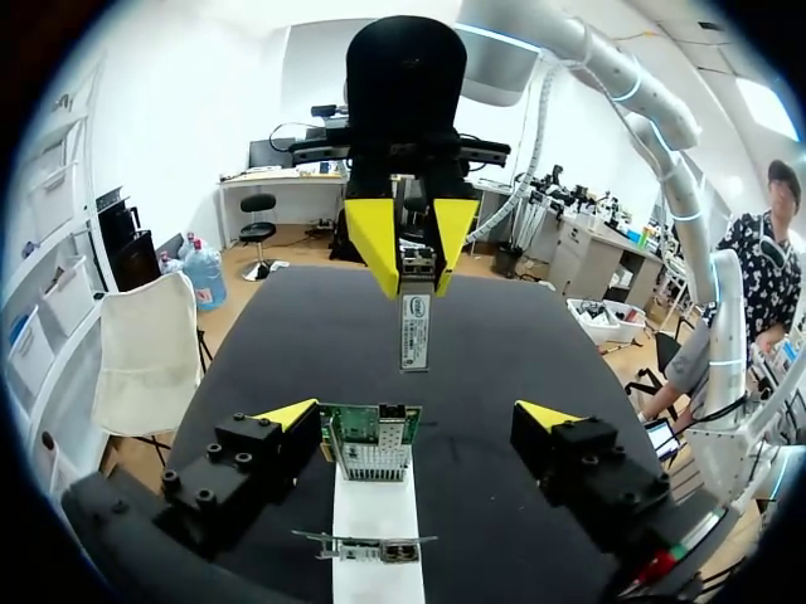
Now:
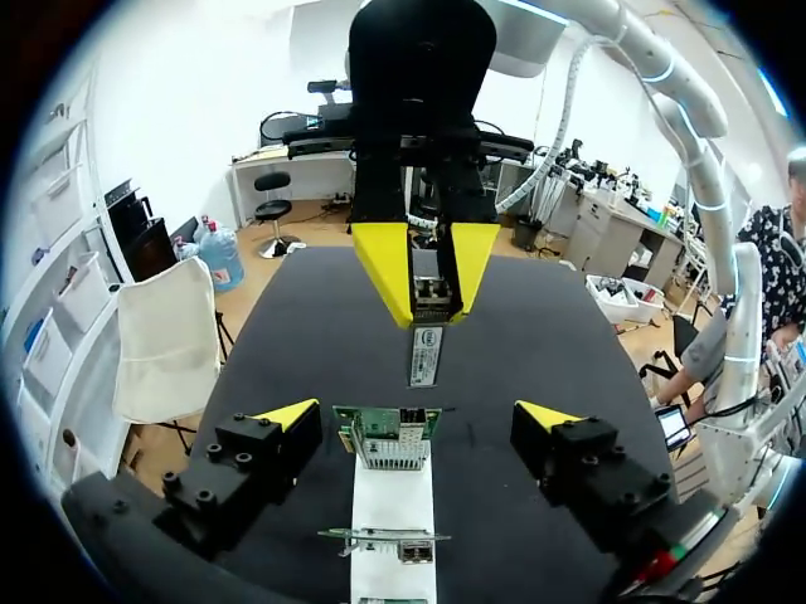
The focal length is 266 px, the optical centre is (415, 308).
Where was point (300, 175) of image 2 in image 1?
[285, 199]
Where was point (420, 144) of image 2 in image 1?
[407, 150]
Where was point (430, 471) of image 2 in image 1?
[412, 478]
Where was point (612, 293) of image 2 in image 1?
[593, 316]
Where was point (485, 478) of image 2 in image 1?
[472, 489]
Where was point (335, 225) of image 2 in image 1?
[318, 251]
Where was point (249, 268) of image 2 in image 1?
[232, 290]
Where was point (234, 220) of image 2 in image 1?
[219, 241]
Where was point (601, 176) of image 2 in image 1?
[581, 201]
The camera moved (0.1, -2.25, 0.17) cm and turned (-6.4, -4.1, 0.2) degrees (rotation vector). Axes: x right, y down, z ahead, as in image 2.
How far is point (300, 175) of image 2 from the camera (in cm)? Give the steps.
Match in image 1: (285, 199)
Lens distortion: too large to triangulate
Depth ≈ 255.3 cm
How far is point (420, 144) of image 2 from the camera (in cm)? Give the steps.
Match in image 1: (407, 150)
Lens distortion: too large to triangulate
Depth ≈ 13.4 cm
